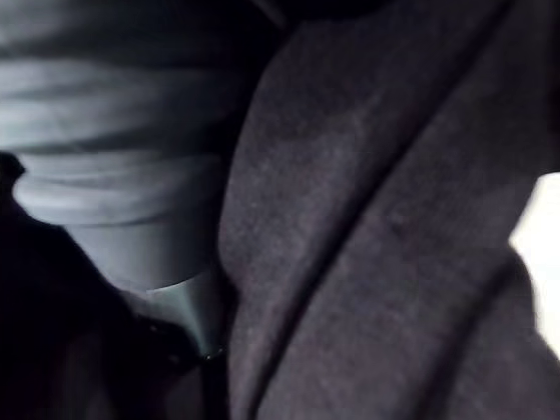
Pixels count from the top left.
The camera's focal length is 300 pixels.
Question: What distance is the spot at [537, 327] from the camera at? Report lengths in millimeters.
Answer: ~80 mm

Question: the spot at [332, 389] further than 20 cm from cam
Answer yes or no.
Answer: no

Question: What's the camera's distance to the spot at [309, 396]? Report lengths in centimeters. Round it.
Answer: ~7 cm

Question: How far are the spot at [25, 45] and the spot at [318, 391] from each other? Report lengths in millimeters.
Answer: ~117 mm

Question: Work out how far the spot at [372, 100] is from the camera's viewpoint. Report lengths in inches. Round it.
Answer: ~3 in

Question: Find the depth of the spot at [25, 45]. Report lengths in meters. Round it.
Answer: ~0.08 m

